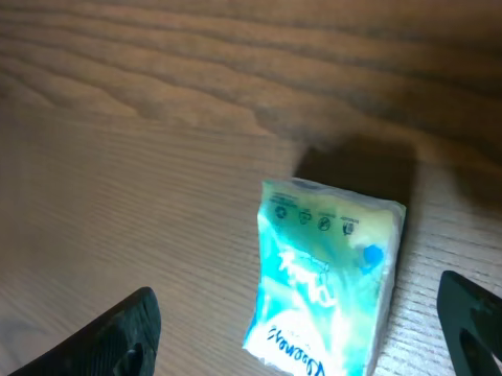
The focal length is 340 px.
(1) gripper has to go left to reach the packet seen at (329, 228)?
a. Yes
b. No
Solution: b
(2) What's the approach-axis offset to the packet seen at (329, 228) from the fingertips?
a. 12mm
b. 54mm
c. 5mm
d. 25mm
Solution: d
